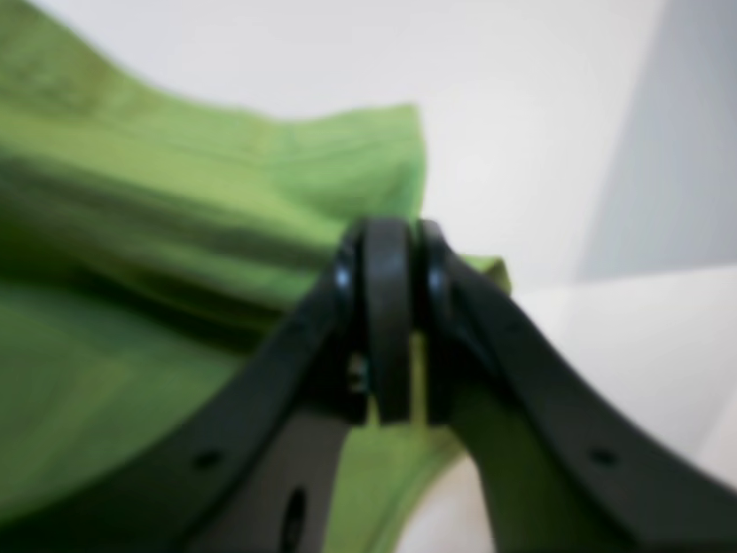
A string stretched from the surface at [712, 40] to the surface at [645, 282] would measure 5.4 inches.
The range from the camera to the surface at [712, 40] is 9.5 inches.
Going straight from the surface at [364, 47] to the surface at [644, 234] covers 6.1 inches.
